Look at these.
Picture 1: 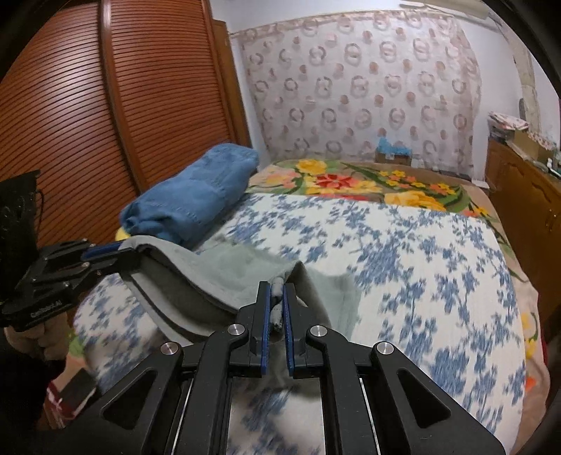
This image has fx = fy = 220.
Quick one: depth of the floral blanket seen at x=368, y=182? 107.1 cm
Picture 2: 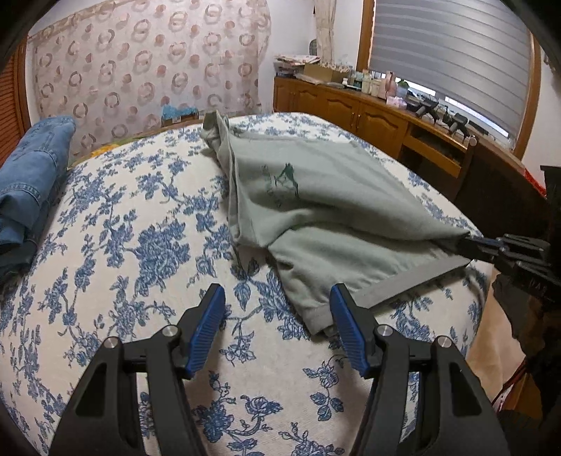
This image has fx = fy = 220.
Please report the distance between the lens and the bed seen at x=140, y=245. 14.9 cm
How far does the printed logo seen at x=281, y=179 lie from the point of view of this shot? 16.3 cm
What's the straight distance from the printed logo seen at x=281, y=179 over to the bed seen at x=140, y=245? 12.6 cm
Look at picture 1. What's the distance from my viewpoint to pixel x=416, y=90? 123.9 cm
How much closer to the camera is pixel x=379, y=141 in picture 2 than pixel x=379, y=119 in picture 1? 40.1 cm
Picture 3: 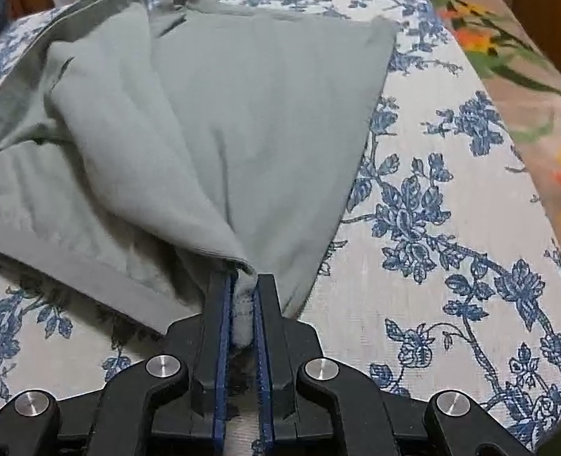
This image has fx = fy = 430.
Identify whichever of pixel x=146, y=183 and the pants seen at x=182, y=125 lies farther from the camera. the pants seen at x=182, y=125
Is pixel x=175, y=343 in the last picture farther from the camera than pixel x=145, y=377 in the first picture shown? yes
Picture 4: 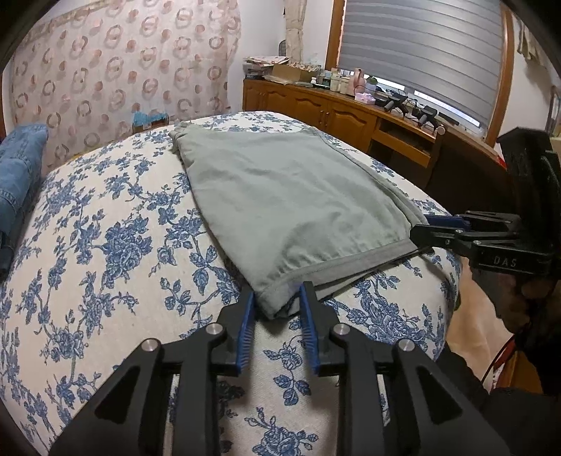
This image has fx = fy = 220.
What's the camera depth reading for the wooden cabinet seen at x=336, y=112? 122.9 cm
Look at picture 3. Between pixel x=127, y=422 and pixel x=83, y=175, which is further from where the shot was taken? pixel x=83, y=175
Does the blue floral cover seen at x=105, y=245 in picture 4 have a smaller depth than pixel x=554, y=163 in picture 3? yes
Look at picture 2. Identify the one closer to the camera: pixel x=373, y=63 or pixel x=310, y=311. pixel x=310, y=311
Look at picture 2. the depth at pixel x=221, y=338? 11.0 cm
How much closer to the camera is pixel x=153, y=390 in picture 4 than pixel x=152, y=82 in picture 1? 64.8 cm
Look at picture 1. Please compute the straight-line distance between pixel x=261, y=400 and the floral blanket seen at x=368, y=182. 113.6 cm
